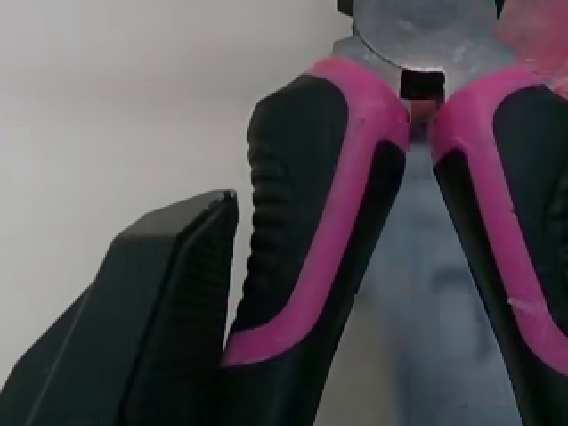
**Question:** How far is the surface at (191,328) from where the picture was taken? (in inches) Round it.
**Answer:** I'd estimate 3 inches.

**Question:** What's the range from the camera to the surface at (554,148)? (in inches) Round it.
**Answer:** 3 inches, roughly.

**Question:** Give me the range from the camera to the surface at (235,423). (in inches) Round it.
**Answer:** About 3 inches from the camera.

**Question:** How far is the surface at (191,328) located from the surface at (554,148)? (in inches) Round it.
**Answer:** Best guess: 2 inches.

**Question:** Quick sanity check: the surface at (154,307) more than 1.1 inches out from the camera?
**Answer:** yes

**Question:** Depth estimate for the surface at (260,398), please. (in inches) Round it.
**Answer:** Depth: 3 inches.

